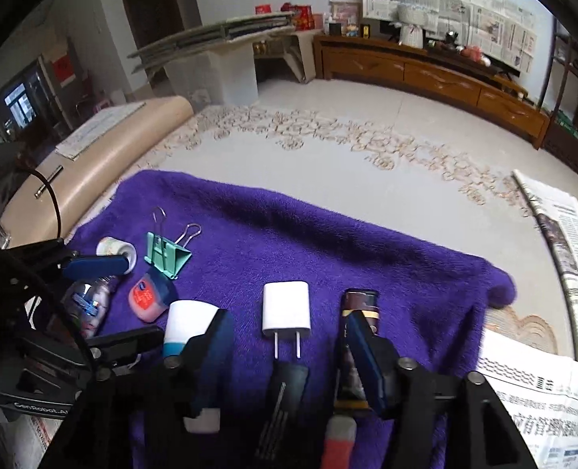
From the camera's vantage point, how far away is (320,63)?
1.550m

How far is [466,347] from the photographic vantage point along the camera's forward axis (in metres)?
0.100

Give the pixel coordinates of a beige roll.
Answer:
(85, 175)

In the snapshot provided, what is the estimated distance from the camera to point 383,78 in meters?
1.425

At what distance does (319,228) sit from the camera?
0.550 feet

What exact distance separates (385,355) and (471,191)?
0.237m

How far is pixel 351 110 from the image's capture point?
4.134ft

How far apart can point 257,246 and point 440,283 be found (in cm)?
13.6

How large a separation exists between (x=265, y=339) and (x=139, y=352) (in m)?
0.080

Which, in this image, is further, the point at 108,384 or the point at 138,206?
the point at 138,206

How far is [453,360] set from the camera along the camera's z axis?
10.3 cm

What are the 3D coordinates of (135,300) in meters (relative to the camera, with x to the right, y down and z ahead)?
(-0.113, 0.046, 0.151)

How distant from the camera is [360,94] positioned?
4.641 ft

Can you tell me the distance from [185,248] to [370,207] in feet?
0.547

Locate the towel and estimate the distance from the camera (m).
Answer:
(325, 255), 0.176 m

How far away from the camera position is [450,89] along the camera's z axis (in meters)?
1.202

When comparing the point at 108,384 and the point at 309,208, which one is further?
the point at 309,208

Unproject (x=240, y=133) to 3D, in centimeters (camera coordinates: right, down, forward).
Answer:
(-6.9, -14.5, 32.7)

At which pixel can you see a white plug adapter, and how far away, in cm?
(286, 310), 13.0 cm

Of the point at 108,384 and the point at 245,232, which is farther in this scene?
the point at 245,232

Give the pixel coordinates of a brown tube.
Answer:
(359,307)
